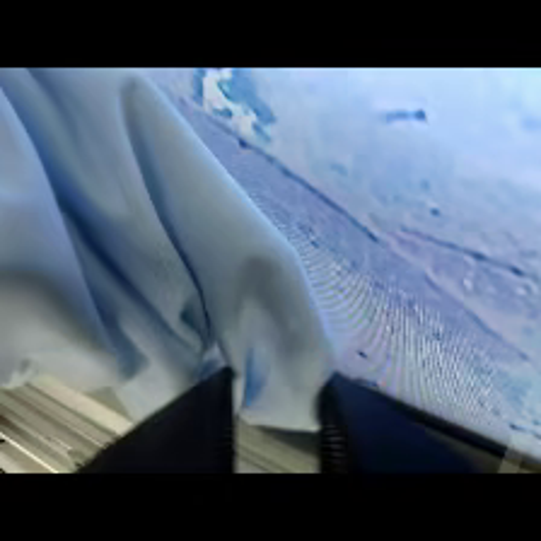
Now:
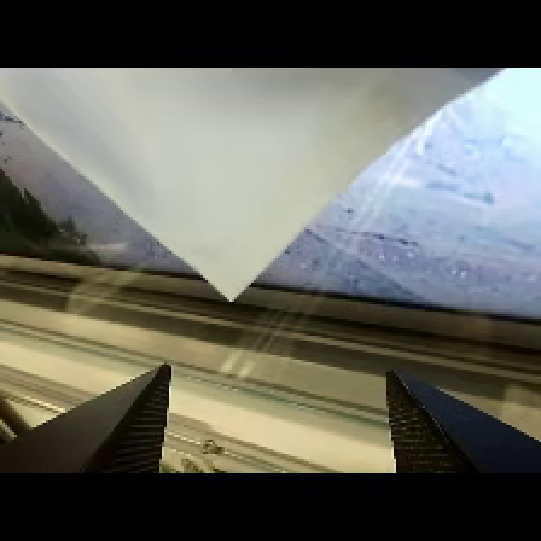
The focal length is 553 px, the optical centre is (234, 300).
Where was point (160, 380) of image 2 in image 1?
on the gripper
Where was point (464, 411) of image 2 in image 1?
on the gripper
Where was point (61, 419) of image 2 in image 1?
on the gripper
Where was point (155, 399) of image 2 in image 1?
on the gripper
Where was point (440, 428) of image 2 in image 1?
on the gripper
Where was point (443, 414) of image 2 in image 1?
on the gripper
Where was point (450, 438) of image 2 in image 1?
on the gripper
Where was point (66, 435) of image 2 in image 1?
on the gripper
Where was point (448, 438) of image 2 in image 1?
on the gripper
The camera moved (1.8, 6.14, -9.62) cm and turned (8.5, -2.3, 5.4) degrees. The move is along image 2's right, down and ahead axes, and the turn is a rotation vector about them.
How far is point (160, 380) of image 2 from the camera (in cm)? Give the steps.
In image 1: it moves with the camera, so can't triangulate
Estimated depth ≈ 15.5 cm
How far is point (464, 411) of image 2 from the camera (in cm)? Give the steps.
In image 1: it moves with the camera, so can't triangulate
Estimated depth ≈ 12.9 cm
